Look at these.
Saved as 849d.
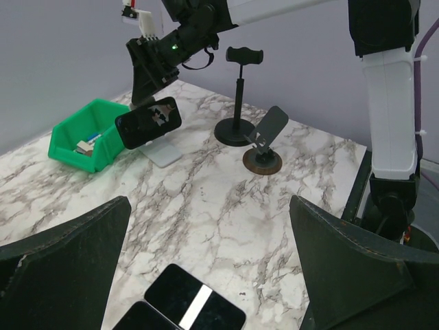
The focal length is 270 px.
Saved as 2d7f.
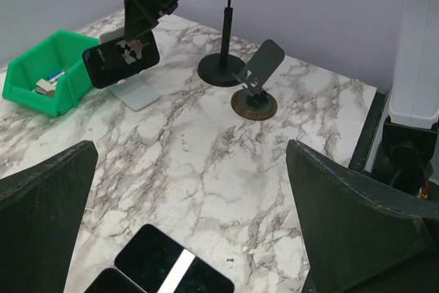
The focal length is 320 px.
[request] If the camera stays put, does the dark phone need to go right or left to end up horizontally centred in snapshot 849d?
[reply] right
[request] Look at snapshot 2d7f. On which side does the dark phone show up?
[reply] left
